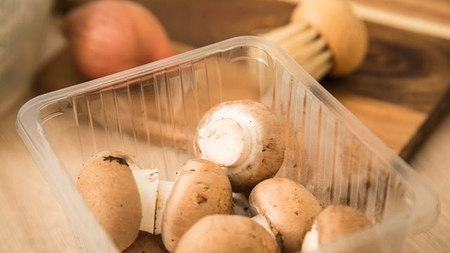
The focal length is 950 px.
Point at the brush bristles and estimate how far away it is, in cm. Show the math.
Pixel: (304, 47)
Endpoints: (279, 27), (330, 68)
Apparent size = √((330 - 279)² + (68 - 27)²) = 65 px
Real size ≈ 4.2 cm
Depth = focal length × real size / apparent size = 950 × 4.2 / 65 = 61.4 cm
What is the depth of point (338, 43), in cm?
61.5
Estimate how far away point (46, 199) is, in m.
0.56
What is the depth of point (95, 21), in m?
0.62
